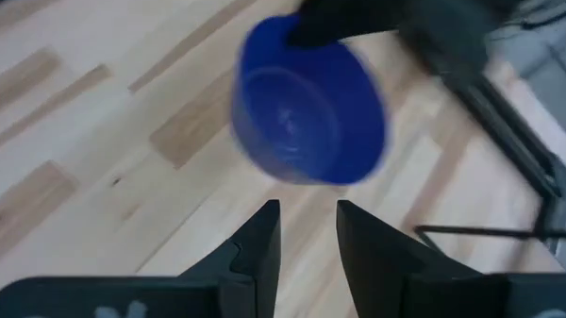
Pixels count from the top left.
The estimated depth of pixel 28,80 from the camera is 28.5 centimeters.
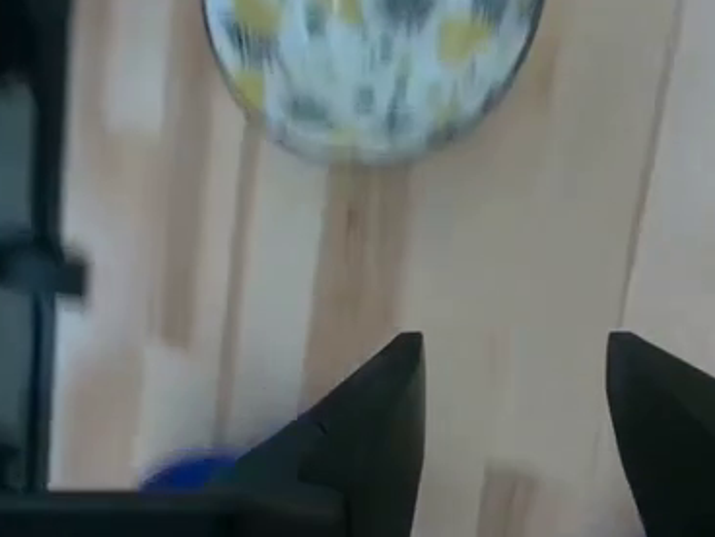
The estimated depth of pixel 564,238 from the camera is 24.1 centimeters.
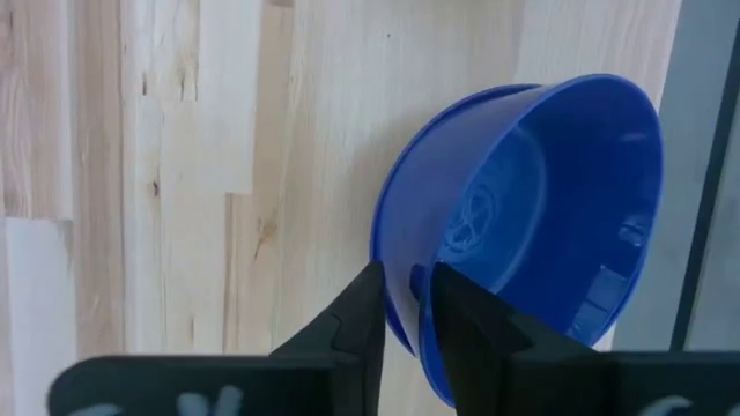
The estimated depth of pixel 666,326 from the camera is 136.3 centimeters.
